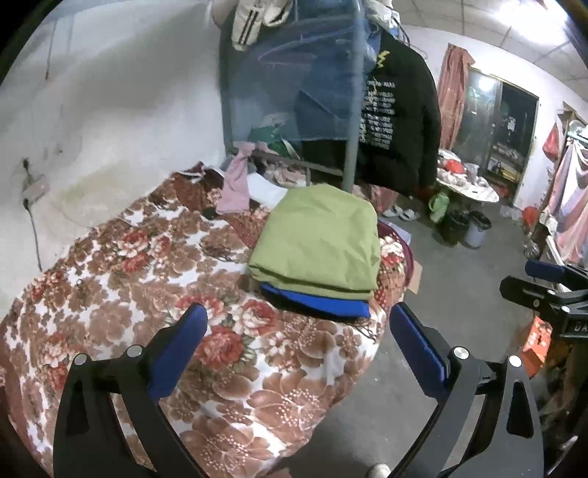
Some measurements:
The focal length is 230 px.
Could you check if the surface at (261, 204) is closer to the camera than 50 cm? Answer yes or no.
no

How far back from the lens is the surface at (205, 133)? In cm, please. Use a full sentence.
The scene depth at the surface at (205, 133) is 114.0 cm.

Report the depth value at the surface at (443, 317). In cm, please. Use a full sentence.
In this image, the depth of the surface at (443, 317) is roughly 117.1 cm.

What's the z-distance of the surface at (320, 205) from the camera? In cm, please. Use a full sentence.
The surface at (320, 205) lies at roughly 61.1 cm from the camera.

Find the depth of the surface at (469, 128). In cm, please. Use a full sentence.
From where the picture was taken, the surface at (469, 128) is about 239.7 cm away.

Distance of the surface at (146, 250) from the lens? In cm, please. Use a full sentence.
The photo places the surface at (146, 250) at a depth of 81.8 cm.

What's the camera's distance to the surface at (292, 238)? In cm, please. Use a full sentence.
From the viewpoint of this photo, the surface at (292, 238) is 50.1 cm away.

